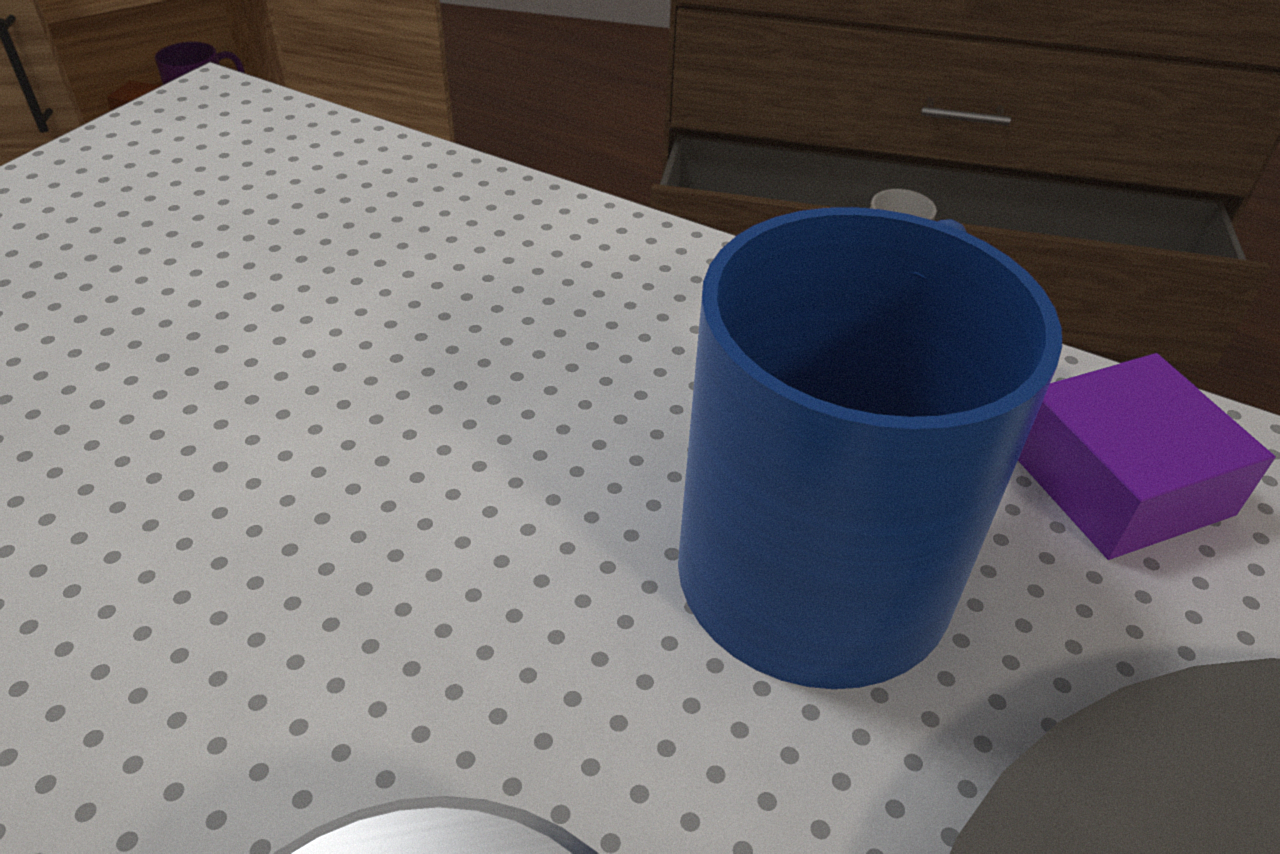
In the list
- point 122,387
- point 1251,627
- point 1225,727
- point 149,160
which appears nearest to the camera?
point 1225,727

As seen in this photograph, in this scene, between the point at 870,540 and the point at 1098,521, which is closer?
the point at 870,540

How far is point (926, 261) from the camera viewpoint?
0.741 feet

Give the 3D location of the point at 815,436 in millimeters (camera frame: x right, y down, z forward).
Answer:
(31, 2, 182)

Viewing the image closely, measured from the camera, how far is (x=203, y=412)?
0.961ft

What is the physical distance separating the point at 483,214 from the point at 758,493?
0.209 metres

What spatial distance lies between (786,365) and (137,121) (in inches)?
12.07

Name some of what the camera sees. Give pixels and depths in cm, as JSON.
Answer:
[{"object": "mug", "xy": [835, 491], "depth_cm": 18.9}]

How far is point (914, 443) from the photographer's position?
0.178 m

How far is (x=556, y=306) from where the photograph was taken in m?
0.333

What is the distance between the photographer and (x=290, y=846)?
17.3 centimetres

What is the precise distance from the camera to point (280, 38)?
1.462 meters

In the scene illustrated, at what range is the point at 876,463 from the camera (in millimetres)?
182

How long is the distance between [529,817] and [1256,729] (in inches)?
6.09

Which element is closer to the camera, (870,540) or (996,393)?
(870,540)

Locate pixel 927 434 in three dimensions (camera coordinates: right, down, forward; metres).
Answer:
(0.050, 0.001, 0.177)

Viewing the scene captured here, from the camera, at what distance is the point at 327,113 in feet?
1.378

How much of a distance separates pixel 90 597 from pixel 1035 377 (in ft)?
0.720
